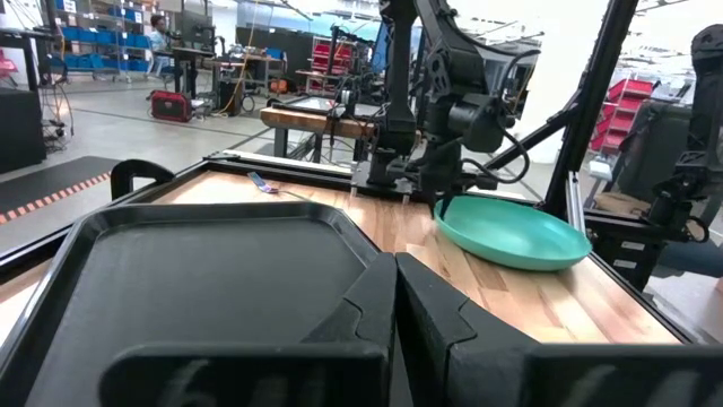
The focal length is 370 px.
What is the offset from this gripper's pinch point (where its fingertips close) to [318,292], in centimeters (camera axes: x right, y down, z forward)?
(-6.1, 7.6, 29.7)

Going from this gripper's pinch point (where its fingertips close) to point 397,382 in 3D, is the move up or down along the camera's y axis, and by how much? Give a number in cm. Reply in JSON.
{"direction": "down", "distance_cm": 12.8}

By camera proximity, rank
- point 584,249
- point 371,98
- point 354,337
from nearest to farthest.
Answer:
point 354,337 → point 584,249 → point 371,98

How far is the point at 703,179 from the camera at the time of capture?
69.3cm

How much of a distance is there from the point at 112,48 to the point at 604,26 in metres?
5.88

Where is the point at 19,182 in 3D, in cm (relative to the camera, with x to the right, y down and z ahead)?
(-242.6, -17.0, 255.3)

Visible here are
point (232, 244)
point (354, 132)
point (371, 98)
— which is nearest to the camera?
point (232, 244)

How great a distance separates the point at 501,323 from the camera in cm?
6.5

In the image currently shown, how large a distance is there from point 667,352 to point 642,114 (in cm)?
257.7

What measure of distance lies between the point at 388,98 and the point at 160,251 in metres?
0.49

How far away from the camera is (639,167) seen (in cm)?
206.3

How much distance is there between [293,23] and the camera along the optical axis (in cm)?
480.0

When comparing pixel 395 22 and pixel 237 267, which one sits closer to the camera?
pixel 237 267

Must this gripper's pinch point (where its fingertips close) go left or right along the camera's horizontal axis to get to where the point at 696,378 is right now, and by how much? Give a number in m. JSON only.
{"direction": "right", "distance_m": 0.023}

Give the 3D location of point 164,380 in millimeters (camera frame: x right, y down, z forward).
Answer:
(-19, 17, 35)

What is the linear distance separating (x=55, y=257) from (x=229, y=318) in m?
0.19

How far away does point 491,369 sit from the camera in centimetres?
4.6

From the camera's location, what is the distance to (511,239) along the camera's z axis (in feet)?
2.10

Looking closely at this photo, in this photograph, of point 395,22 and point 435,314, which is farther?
point 395,22

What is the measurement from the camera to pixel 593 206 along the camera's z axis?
2000 millimetres

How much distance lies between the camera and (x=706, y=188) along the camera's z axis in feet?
2.28

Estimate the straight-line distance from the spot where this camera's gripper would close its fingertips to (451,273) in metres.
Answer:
0.41

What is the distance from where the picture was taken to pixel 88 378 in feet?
0.86

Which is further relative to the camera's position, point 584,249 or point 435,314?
point 584,249

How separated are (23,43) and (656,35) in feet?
22.59

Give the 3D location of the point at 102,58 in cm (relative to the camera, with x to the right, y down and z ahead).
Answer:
(-345.2, -195.8, 477.4)

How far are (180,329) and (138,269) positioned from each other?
121 mm
